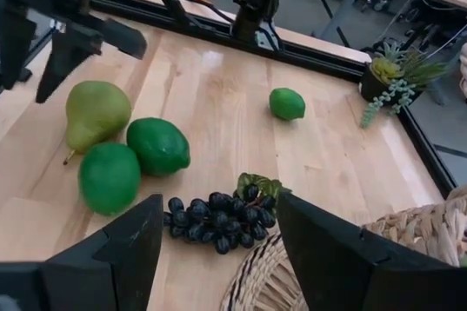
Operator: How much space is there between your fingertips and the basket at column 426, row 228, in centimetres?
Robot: That's about 15.0 centimetres.
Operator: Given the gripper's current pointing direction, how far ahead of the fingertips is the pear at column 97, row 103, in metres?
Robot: Still 0.255 metres.
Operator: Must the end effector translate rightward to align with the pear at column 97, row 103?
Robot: No.
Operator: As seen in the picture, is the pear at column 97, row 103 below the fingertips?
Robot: No.
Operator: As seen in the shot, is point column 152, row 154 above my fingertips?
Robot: Yes.
